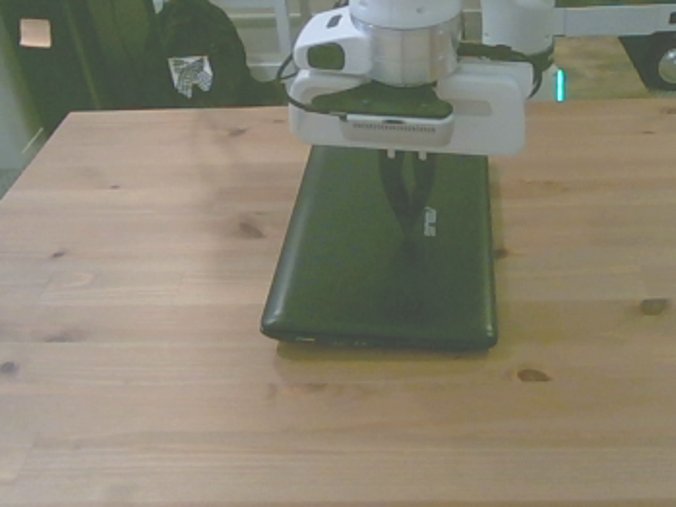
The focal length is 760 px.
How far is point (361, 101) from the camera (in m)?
0.625
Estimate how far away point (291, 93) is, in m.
0.621
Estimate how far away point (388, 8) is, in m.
0.548
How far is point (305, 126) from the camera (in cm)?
64.3
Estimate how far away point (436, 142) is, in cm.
63.3
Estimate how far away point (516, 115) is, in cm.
60.8
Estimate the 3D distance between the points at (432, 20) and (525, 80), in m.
0.099
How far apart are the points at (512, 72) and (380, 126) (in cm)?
11.7
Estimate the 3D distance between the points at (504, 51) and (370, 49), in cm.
10.6
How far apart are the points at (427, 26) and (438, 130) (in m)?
0.101
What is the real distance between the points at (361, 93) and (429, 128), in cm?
6.3
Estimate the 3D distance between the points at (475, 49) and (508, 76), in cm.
3.3
